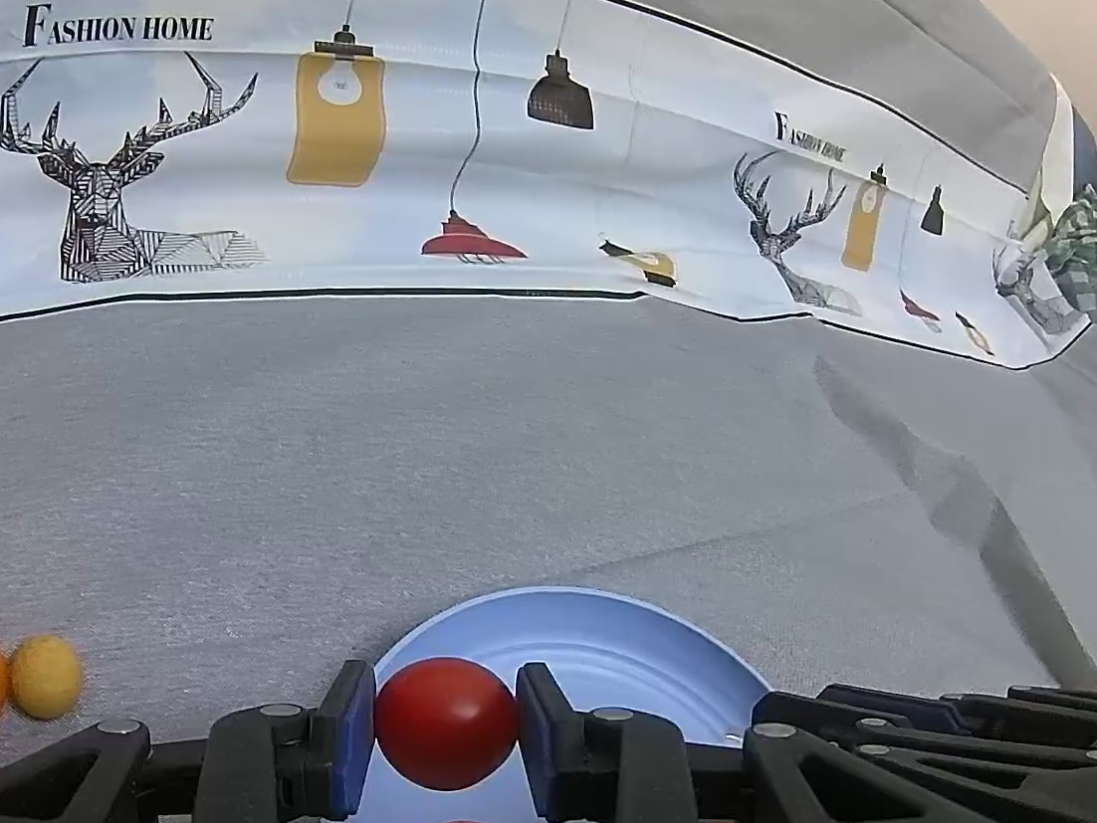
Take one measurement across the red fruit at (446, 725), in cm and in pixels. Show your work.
True span ≈ 2.7 cm
Endpoints: (446, 658), (446, 789)
Apparent span = 789 - 658 = 131 px
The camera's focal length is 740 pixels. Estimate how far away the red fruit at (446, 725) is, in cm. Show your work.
Distance from the camera = focal length × true span / apparent span = 740 × 2.7 / 131 = 15.3 cm
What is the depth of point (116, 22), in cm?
36.5
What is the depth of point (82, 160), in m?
0.393
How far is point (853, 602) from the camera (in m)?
0.377
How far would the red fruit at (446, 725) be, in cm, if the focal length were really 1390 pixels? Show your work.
Distance from the camera = focal length × true span / apparent span = 1390 × 2.7 / 131 = 28.6 cm
